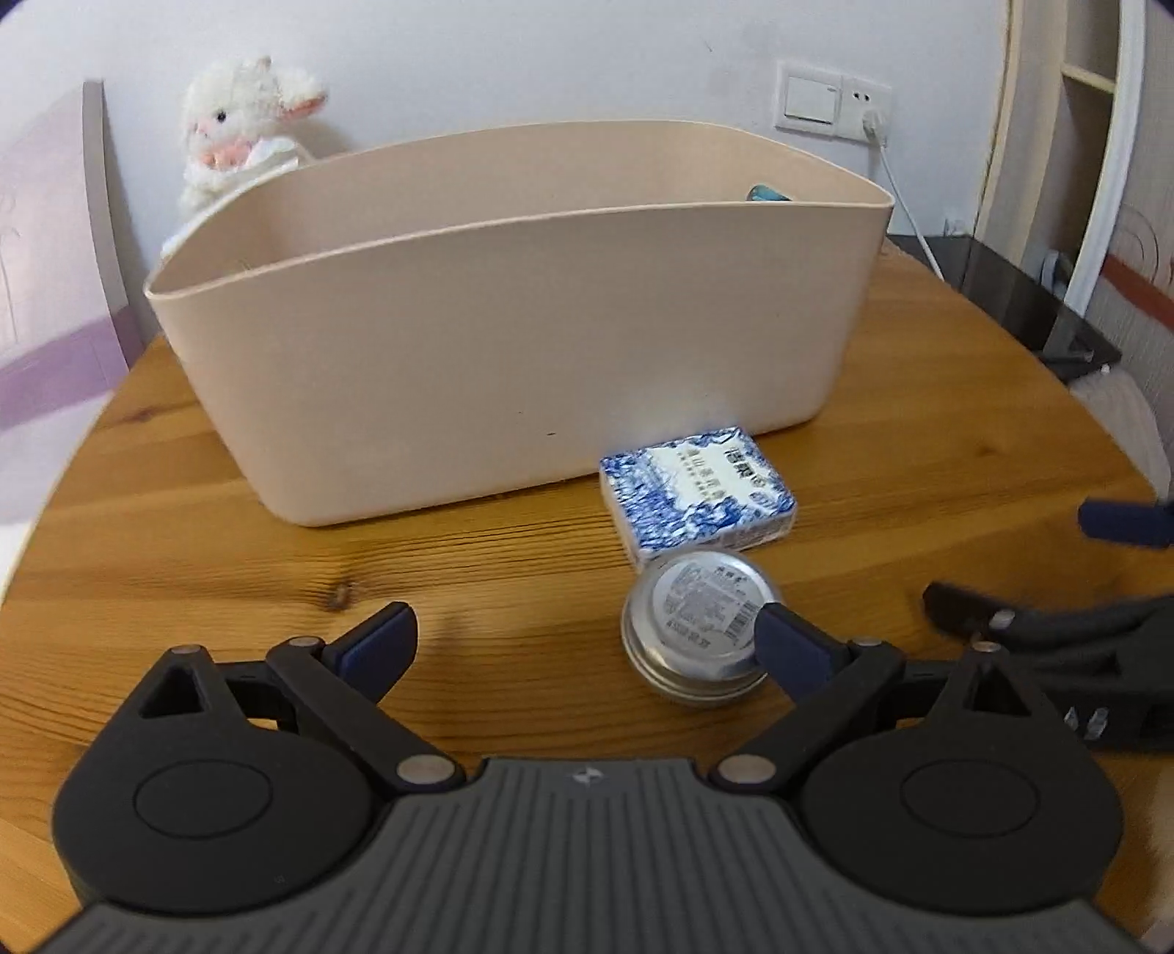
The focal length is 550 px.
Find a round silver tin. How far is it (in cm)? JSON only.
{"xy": [690, 610], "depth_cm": 15.4}
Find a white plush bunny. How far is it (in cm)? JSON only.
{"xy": [238, 107], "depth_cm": 32.5}
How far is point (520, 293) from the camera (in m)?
0.147
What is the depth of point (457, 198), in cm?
29.4
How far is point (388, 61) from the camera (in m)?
0.408
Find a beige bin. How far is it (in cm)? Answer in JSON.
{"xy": [405, 326], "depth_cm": 14.5}
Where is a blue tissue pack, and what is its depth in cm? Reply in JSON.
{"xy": [711, 488], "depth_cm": 19.6}
